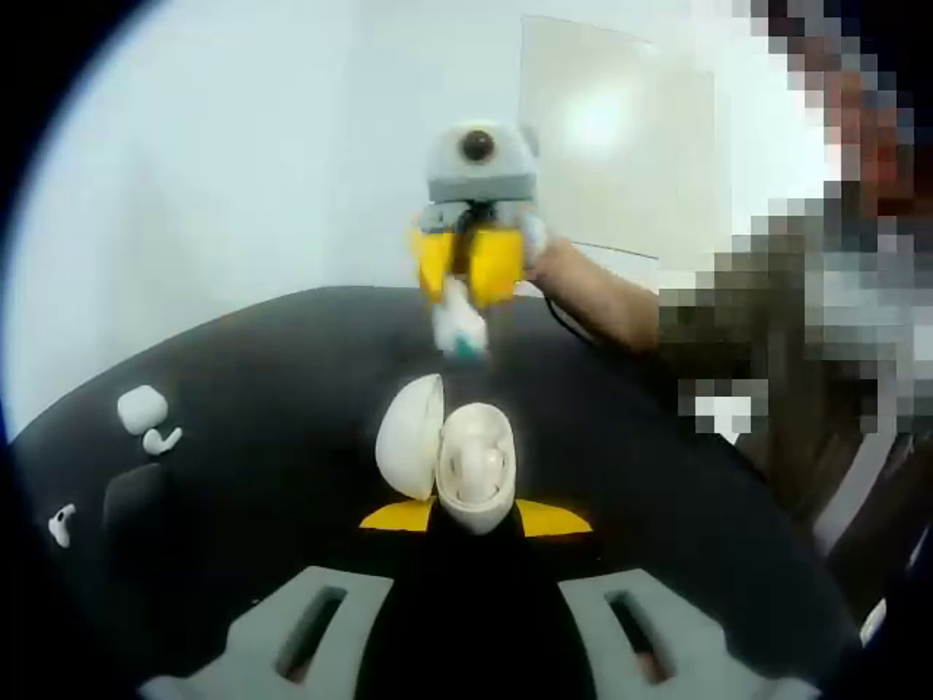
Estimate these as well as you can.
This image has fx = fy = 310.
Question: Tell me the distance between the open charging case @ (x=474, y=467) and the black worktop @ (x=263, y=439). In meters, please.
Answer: 0.136 meters

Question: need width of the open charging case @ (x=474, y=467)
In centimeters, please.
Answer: 4.8 centimeters

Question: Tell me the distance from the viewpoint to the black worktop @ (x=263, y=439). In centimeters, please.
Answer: 14.5 centimeters

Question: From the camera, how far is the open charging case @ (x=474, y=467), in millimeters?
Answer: 92 millimeters

